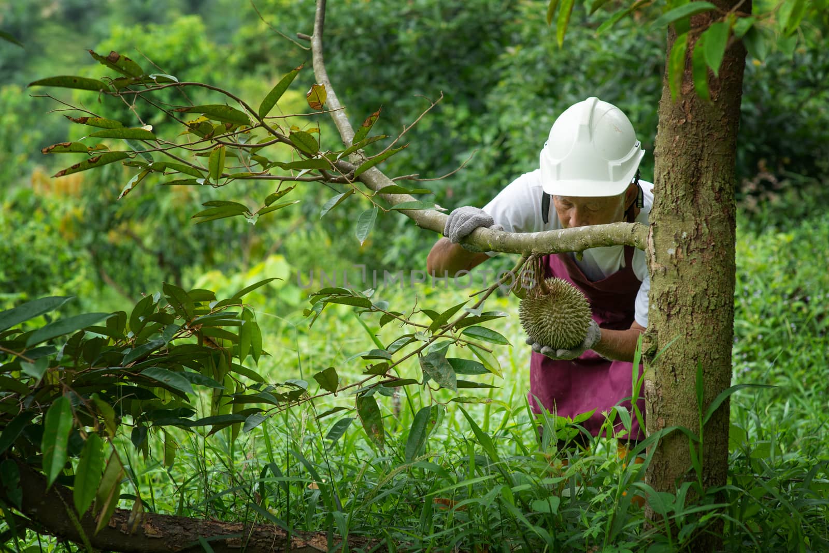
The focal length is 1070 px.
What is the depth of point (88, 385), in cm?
190.0
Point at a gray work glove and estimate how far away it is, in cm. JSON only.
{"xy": [570, 352], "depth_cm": 228.9}
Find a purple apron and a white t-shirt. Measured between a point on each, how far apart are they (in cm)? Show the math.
Purple apron: at (591, 367), depth ~ 268.4 cm
White t-shirt: at (592, 260), depth ~ 261.1 cm
Offset in the image plane ~ 26.8 cm
Depth offset = 268.4 - 261.1 = 7.3 cm
Distance = sqrt(offset in the image plane**2 + depth offset**2) = sqrt(26.8**2 + 7.3**2) = 27.8 cm
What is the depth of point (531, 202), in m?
2.605
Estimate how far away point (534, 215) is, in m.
2.617
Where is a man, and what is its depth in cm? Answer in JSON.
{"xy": [600, 274], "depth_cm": 265.2}
